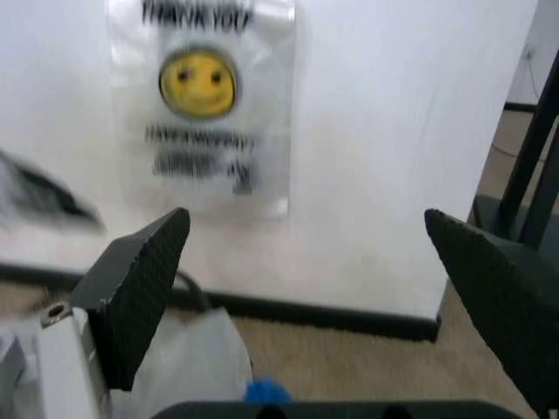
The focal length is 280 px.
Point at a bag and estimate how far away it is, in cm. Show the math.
Pixel: (202, 105)
Endpoints: (114, 108), (290, 108)
Size in the image = 290 - 114 = 176 px
Actual size ≈ 30.9 cm
Distance = focal length * actual size / size in the image = 280 * 30.9 / 176 = 49.2 cm
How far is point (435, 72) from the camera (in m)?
0.447
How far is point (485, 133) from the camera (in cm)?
47.0
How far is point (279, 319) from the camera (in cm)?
66.5
